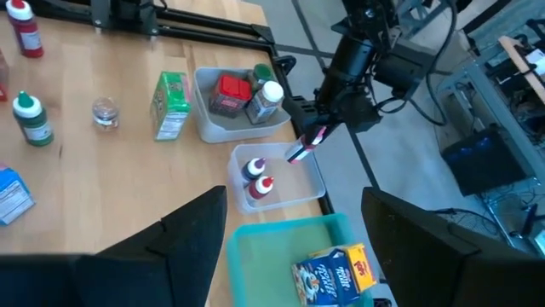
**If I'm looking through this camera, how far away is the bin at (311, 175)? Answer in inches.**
24.9 in.

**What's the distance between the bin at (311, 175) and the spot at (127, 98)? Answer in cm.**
About 41.5 cm apart.

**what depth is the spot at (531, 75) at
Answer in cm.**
Estimated at 209.9 cm.

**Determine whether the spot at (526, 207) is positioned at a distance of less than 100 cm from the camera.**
no

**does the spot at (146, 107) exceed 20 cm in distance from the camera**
yes

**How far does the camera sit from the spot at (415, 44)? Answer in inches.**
Close to 15.2 in.

